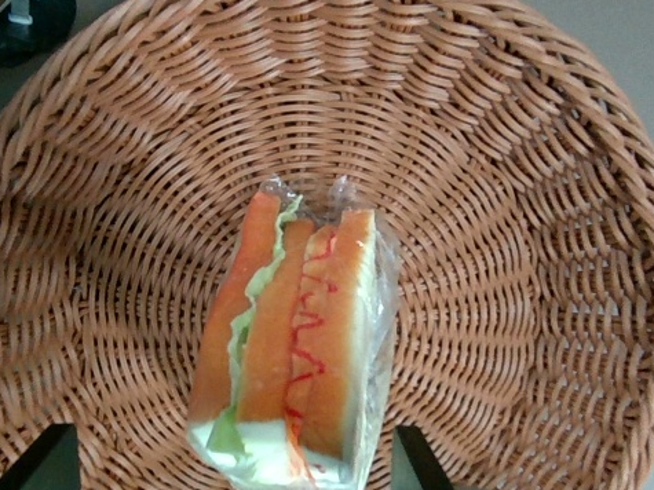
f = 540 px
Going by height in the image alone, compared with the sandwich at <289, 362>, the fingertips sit lower.
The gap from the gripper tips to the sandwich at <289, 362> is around 35 mm.
